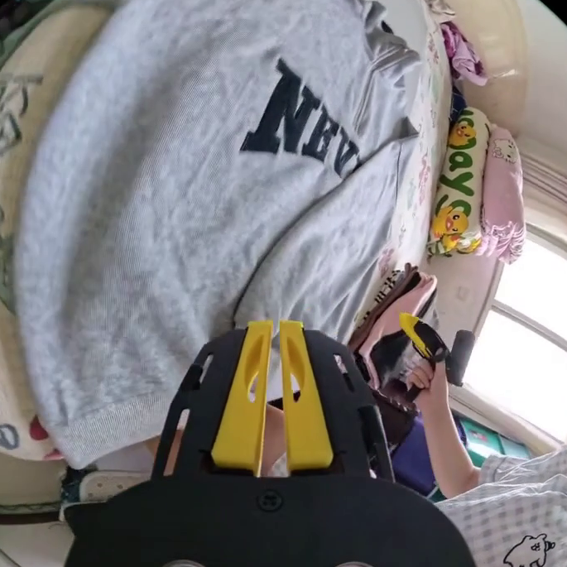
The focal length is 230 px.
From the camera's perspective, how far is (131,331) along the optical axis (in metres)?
0.16

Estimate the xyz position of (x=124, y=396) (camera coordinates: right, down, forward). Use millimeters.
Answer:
(-146, 97, 164)

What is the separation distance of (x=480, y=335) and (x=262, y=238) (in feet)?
6.91

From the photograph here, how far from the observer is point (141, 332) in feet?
0.56

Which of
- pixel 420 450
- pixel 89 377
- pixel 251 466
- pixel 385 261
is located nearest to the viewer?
pixel 251 466

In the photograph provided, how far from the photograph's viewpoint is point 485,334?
1.47 m

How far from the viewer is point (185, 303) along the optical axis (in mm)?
200

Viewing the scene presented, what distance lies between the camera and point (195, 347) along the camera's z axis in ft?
0.72

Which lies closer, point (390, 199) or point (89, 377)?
point (89, 377)

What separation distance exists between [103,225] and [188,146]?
0.09 metres

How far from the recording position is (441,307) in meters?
1.57

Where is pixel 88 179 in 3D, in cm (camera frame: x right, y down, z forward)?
(-12.7, -7.5, 11.5)

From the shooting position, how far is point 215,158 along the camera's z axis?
0.18 metres

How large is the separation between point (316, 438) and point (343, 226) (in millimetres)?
347

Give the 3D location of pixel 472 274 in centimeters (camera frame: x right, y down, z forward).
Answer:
(146.0, -12.5, 146.8)

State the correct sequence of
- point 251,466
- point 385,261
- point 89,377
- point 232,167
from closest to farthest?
point 251,466, point 89,377, point 232,167, point 385,261

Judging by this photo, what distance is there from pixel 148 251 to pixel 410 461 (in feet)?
5.07

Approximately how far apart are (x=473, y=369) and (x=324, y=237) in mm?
2025

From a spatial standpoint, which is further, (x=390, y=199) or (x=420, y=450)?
(x=420, y=450)

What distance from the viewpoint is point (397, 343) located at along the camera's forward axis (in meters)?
0.73

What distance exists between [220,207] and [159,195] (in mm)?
59

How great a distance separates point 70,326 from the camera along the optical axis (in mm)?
121

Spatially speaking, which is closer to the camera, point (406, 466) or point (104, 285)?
point (104, 285)
